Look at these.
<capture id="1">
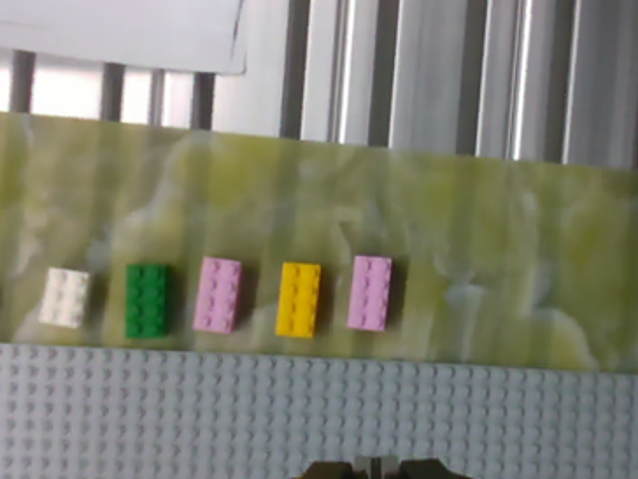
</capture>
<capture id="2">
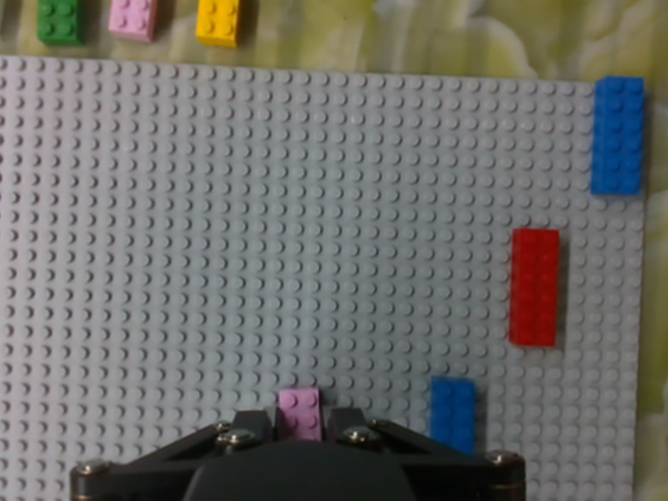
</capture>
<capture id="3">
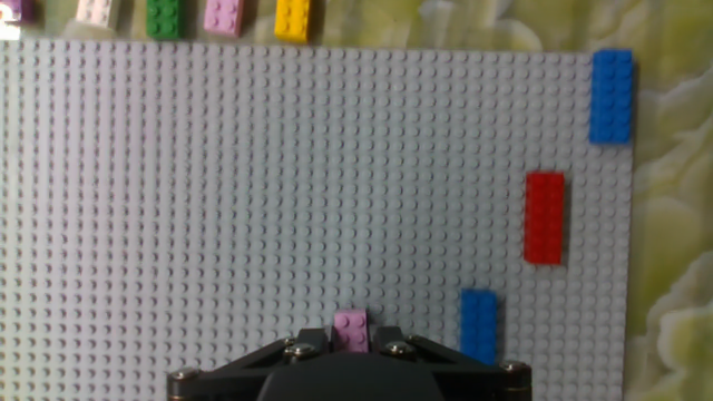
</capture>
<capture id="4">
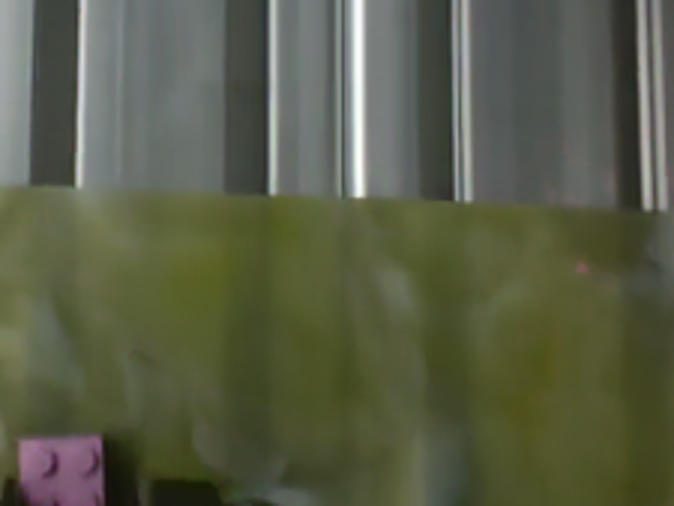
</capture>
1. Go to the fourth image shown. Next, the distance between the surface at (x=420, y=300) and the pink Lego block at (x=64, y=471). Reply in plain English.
The 3D distance between the surface at (x=420, y=300) and the pink Lego block at (x=64, y=471) comes to 0.079 m.
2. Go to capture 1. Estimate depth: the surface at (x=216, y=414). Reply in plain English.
The range from the camera to the surface at (x=216, y=414) is 0.354 m.
